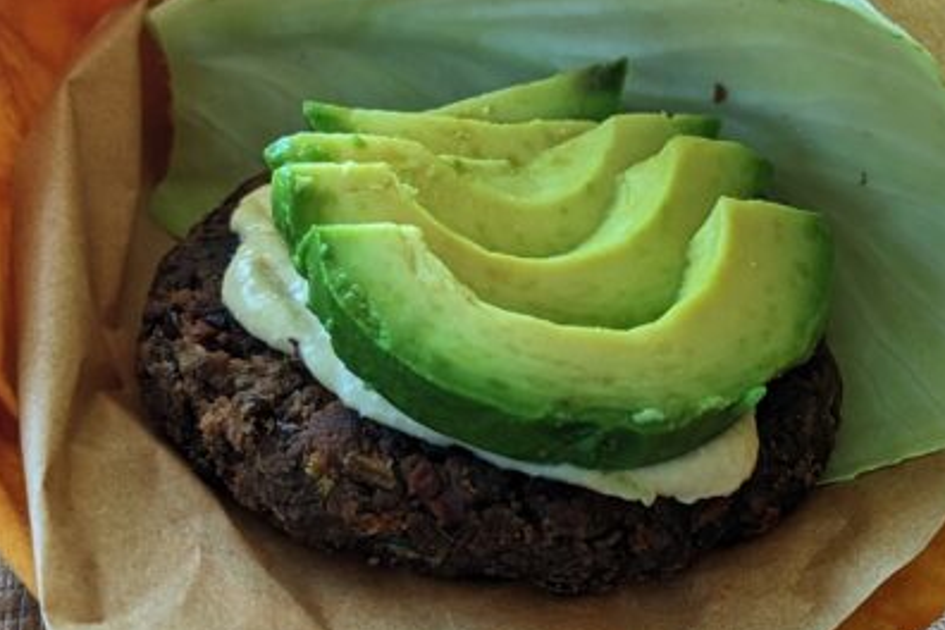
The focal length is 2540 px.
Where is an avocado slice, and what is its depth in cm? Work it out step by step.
Position in the image: (578, 366)
Endpoints: (335, 347), (822, 328)
Apparent size = sqrt((822 - 335)^2 + (347 - 328)^2) = 487 px
Physical size ≈ 6.6 cm
Depth = focal length * physical size / apparent size = 2540 * 6.6 / 487 = 34.4 cm
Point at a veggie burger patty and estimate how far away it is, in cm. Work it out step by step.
Position in the image: (416, 476)
Endpoints: (144, 390), (769, 528)
Apparent size = sqrt((769 - 144)^2 + (528 - 390)^2) = 640 px
Physical size ≈ 9.0 cm
Depth = focal length * physical size / apparent size = 2540 * 9.0 / 640 = 35.7 cm
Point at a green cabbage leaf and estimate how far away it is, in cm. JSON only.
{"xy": [695, 41], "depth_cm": 40.1}
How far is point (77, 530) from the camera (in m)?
0.356
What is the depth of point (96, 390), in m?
0.381
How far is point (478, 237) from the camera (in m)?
0.363
